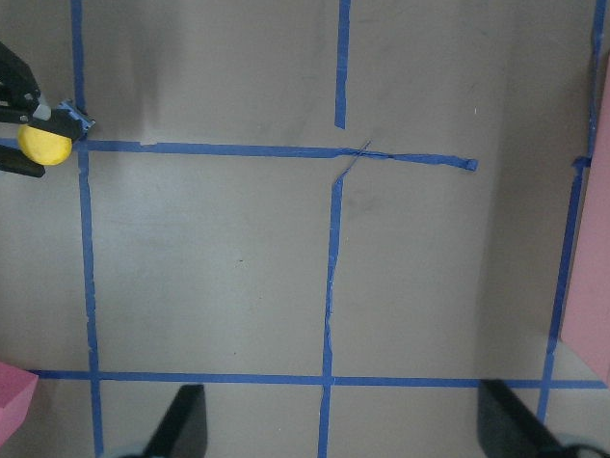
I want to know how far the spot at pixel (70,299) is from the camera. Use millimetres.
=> 454 mm
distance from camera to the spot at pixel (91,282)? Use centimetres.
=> 45.1 cm
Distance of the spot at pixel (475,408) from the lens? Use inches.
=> 19.8 in
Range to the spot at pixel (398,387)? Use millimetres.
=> 483 mm
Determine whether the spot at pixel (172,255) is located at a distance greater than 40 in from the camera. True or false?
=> False
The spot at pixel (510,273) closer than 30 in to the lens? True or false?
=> True
